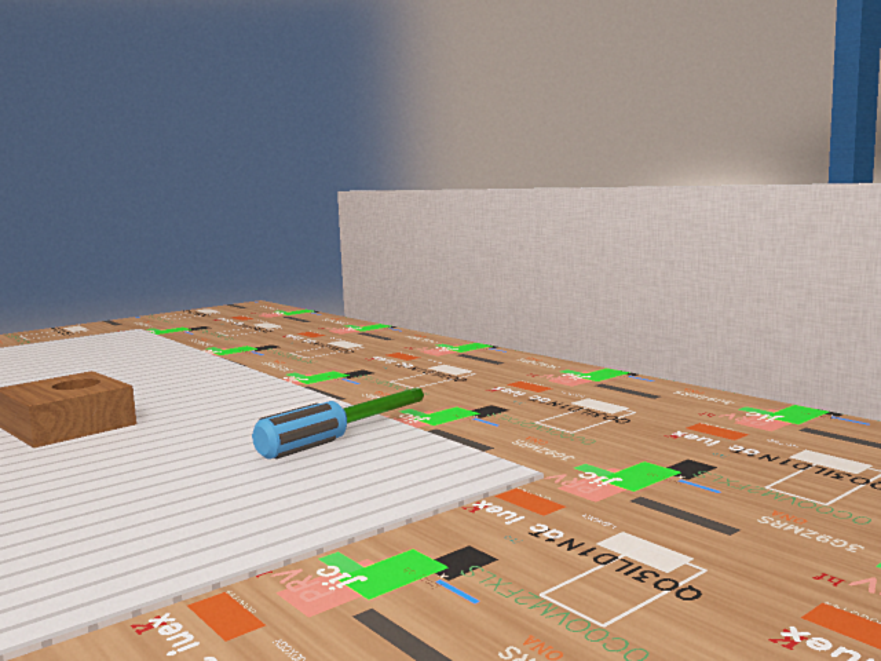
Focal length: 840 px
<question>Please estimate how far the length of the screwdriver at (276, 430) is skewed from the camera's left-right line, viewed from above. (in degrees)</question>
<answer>about 46°</answer>
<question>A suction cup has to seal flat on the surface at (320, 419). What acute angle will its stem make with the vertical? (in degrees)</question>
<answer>about 53°</answer>
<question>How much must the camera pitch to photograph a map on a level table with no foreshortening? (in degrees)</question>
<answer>about 80°</answer>
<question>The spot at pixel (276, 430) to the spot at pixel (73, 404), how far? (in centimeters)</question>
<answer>about 14.9 cm</answer>
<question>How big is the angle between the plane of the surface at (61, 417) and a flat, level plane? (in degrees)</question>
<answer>about 90°</answer>
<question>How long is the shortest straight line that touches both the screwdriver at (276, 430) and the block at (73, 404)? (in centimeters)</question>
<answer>about 11.7 cm</answer>
